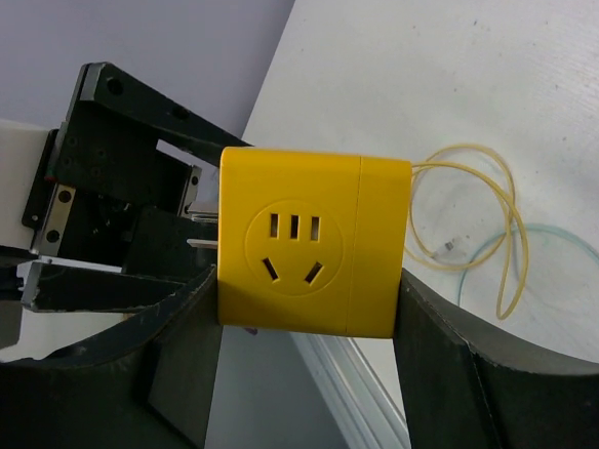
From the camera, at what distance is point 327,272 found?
12.3cm

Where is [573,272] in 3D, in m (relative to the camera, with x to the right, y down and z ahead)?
(0.204, 0.036, 0.291)

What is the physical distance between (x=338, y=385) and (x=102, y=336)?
0.45 meters

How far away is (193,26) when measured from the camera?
63.7cm

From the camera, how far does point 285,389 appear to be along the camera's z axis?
0.58 meters

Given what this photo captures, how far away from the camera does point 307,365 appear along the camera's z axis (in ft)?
1.78

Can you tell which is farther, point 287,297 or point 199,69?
point 199,69

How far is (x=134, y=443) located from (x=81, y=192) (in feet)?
0.49

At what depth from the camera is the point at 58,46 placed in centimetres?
58.2

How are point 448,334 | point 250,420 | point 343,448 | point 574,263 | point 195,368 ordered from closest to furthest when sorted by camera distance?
point 448,334, point 195,368, point 574,263, point 343,448, point 250,420

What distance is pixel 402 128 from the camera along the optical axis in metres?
0.44

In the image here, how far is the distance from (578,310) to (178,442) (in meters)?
0.30

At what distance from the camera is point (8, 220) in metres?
0.18

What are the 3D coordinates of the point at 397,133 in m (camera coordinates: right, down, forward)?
(0.109, -0.101, 0.445)

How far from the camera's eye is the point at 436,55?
0.41m

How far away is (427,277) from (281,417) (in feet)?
1.10

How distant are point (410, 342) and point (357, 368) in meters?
0.38

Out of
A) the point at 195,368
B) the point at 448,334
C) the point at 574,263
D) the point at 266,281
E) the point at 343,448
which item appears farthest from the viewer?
the point at 343,448

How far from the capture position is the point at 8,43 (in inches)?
21.90

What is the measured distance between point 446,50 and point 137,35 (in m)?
0.46

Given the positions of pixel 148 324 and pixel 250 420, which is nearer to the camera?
pixel 148 324

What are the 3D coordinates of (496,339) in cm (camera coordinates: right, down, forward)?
(3.8, 2.2, 7.7)

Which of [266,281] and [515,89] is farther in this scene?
[515,89]
